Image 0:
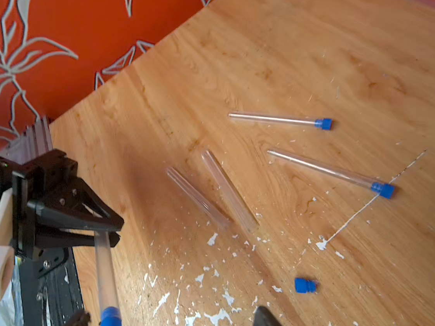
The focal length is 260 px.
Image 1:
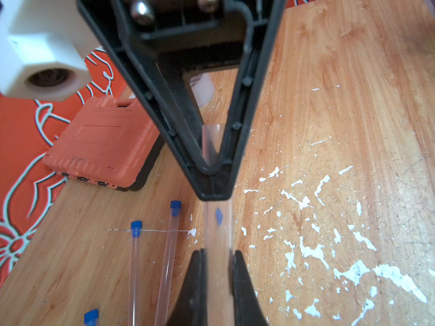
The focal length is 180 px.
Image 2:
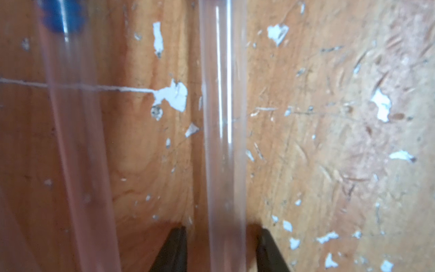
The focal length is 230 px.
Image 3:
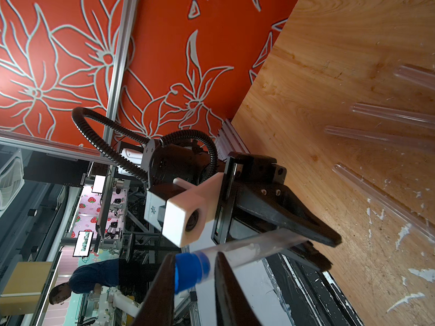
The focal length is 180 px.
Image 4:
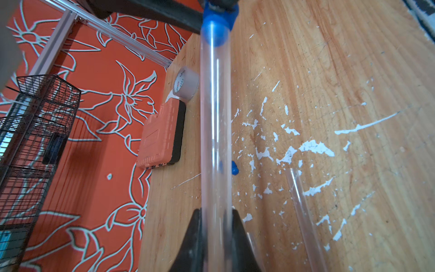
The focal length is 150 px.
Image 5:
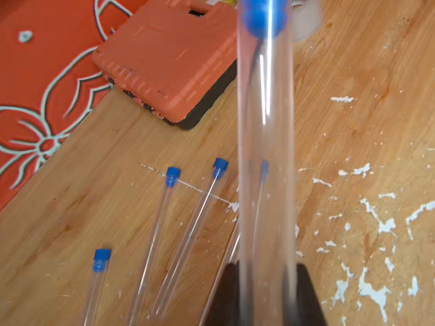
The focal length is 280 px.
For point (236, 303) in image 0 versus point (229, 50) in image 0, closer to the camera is point (236, 303) in image 0.
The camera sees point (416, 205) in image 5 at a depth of 22.7 centimetres.
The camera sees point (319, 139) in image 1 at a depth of 26.5 centimetres.
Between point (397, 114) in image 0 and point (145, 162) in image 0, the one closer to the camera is point (397, 114) in image 0.
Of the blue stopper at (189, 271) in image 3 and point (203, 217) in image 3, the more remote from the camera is point (203, 217) in image 3.
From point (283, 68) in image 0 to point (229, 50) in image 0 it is 13.0 centimetres.
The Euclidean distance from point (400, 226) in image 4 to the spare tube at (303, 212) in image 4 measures 7.6 centimetres.
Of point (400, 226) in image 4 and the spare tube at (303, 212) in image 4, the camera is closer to point (400, 226) in image 4.
